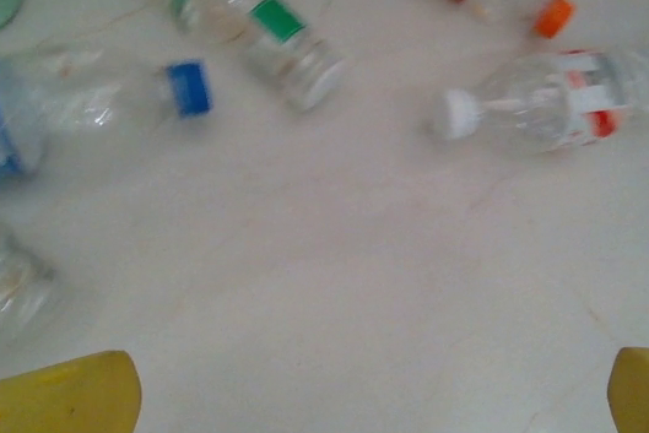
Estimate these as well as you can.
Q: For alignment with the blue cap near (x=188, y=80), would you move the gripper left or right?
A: left
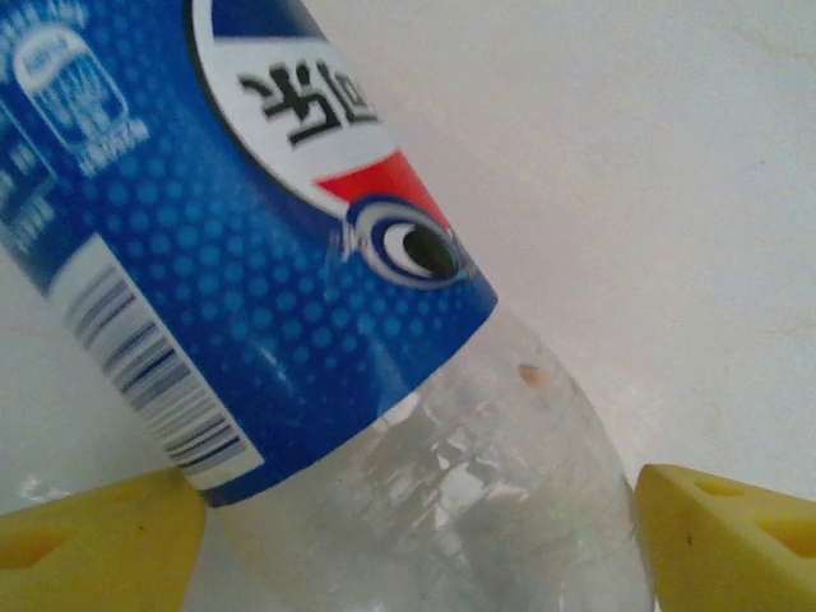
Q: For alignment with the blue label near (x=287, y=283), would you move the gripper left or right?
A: left
